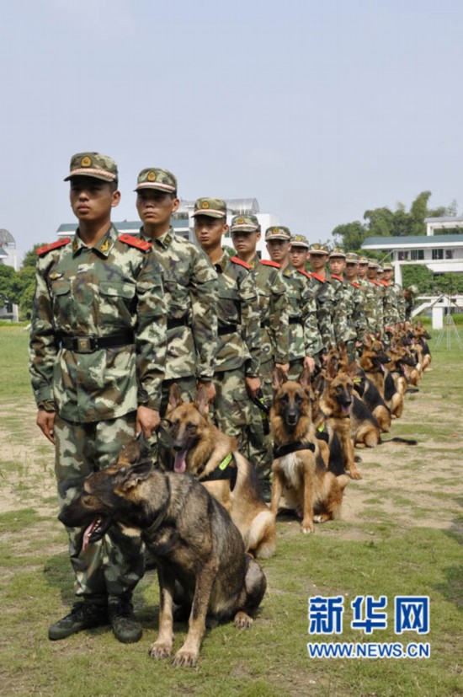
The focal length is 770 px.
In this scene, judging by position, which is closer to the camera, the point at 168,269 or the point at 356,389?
the point at 168,269

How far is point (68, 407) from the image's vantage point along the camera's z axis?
4434mm

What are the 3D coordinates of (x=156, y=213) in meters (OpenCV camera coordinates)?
(-0.56, -1.01, 5.77)

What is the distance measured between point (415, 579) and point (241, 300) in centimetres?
287

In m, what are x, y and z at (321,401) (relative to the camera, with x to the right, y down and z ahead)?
(1.10, 0.65, 9.39)

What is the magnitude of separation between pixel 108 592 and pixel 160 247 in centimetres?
251

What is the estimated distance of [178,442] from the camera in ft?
17.7

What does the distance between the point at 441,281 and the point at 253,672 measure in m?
58.7

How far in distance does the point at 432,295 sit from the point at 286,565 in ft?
180

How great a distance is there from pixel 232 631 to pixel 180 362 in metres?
1.96

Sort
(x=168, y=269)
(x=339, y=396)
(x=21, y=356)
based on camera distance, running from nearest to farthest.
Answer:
1. (x=168, y=269)
2. (x=339, y=396)
3. (x=21, y=356)

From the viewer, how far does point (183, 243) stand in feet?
18.9

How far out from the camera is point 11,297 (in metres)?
77.9

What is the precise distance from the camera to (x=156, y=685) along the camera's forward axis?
12.5ft

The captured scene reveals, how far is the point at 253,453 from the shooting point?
7.98 m

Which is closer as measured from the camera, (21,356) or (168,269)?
(168,269)

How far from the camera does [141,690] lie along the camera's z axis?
3762mm

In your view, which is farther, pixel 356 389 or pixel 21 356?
pixel 21 356

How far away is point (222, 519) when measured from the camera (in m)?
4.42

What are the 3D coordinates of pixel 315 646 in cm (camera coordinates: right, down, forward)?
(46, 164, 424)

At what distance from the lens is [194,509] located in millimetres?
4168

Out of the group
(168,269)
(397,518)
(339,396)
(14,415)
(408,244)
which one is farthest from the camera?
(408,244)

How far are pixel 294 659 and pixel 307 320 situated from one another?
241 inches
